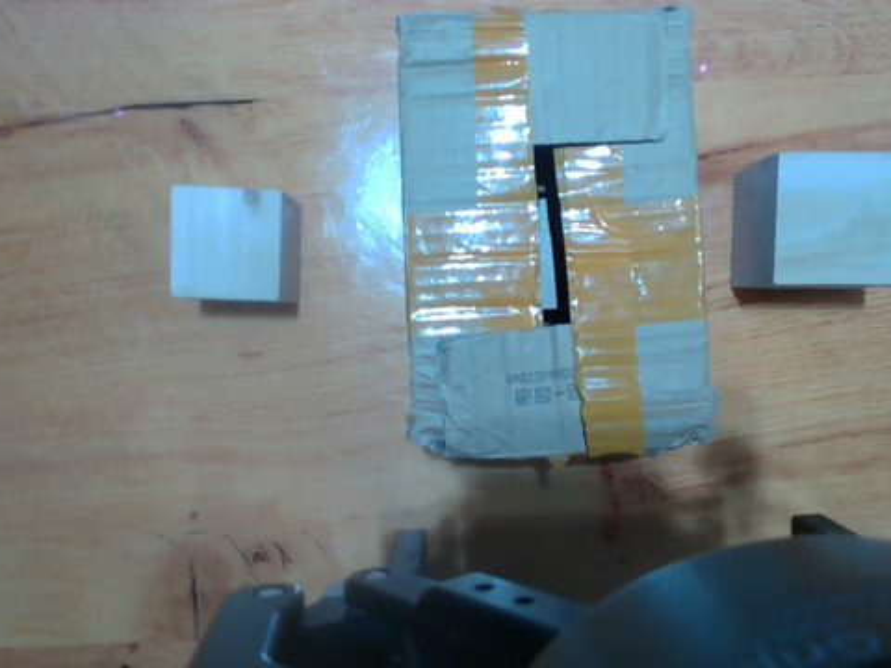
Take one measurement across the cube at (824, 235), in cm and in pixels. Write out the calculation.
Physical span ≈ 5.9 cm
Edge pixels: (824, 153), (824, 288)
Span in the image = 288 - 153 = 135 px
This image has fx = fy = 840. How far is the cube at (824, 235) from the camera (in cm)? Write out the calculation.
Distance = focal length · physical span / span in the image = 840 · 5.9 / 135 = 36.7 cm
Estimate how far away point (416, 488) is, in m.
0.430
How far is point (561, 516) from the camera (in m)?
0.430
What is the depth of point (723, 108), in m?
0.423
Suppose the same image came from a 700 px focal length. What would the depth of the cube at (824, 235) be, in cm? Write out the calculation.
Distance = focal length · physical span / span in the image = 700 · 5.9 / 135 = 30.6 cm
